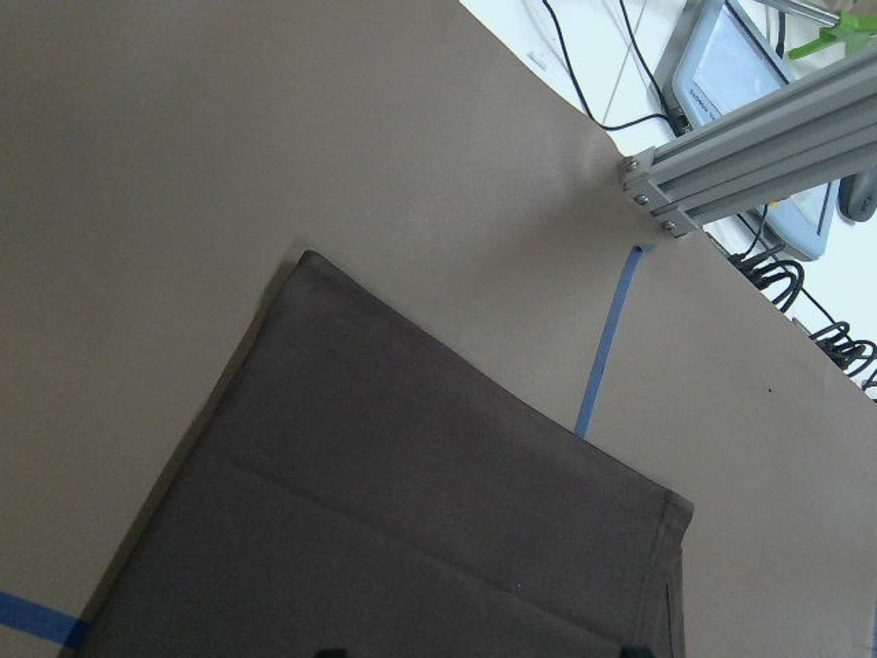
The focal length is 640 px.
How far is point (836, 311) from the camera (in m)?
0.848
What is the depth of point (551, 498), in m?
0.387
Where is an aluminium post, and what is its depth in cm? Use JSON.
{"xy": [740, 165], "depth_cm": 40.8}
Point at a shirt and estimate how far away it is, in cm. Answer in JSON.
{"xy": [411, 521], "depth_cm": 33.2}
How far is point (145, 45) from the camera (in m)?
0.300
